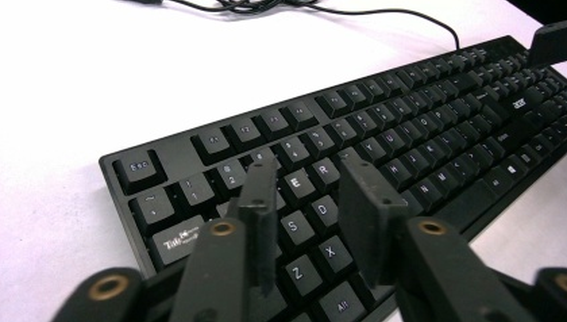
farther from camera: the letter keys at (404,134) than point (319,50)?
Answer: no
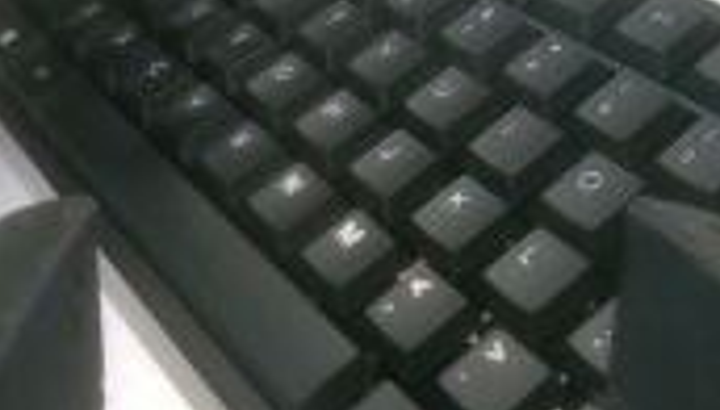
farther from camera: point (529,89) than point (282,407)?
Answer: yes
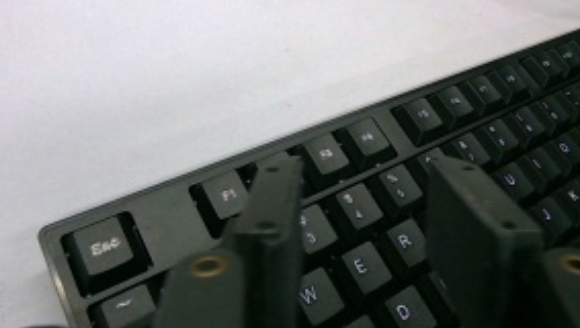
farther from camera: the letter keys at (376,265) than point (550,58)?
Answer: no
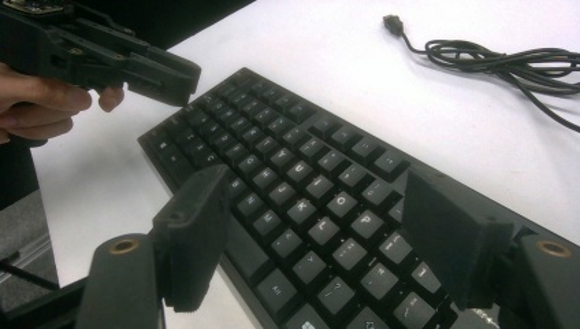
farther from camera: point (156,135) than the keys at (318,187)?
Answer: yes
